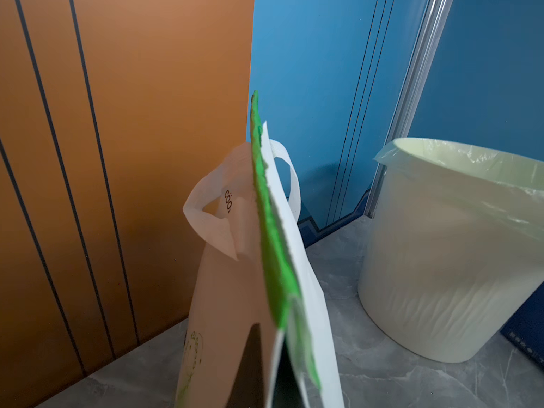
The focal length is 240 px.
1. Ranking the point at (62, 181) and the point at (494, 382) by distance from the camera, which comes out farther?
The point at (494, 382).
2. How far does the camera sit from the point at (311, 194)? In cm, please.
59.2cm.
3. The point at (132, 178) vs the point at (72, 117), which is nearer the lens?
The point at (72, 117).
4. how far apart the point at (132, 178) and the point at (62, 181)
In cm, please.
6.5cm.
